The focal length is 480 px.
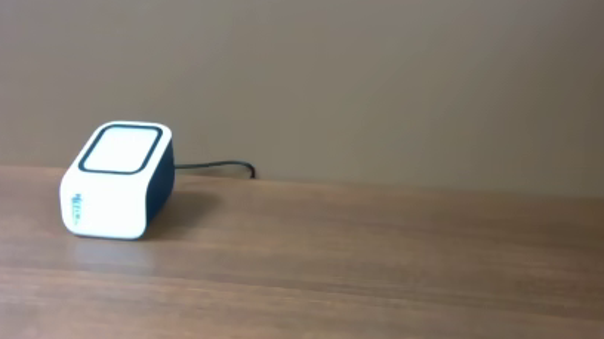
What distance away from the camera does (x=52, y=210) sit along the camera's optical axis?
0.554 meters

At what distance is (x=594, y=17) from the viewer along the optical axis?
53.8cm

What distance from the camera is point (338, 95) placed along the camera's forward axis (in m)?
0.602

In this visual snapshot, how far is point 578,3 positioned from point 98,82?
0.581 metres

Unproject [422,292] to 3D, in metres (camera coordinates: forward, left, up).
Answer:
(0.423, -0.109, -0.111)

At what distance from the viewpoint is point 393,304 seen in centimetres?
40.6

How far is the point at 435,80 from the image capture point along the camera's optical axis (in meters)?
0.583

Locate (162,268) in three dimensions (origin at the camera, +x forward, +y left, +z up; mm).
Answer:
(452, 131, -93)

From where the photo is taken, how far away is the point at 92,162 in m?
0.508

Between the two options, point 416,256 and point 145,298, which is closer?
point 145,298

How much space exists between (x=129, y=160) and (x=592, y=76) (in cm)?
54.0

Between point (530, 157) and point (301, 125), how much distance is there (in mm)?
299

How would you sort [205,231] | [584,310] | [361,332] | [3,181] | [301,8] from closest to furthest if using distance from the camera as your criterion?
[361,332], [584,310], [205,231], [301,8], [3,181]

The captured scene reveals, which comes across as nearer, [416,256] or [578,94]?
[416,256]

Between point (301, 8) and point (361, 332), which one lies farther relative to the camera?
point (301, 8)

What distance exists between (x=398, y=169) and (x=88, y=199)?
372 mm

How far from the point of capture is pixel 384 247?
493mm

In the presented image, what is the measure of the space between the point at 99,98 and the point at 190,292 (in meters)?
0.335

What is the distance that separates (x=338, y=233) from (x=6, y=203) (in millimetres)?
389

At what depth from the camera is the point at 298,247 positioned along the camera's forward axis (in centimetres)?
49.0

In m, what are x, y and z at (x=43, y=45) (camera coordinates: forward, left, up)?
(0.614, 0.319, 0.153)

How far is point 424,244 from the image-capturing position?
1.634 ft

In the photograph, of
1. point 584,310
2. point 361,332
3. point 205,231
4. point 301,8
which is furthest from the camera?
point 301,8
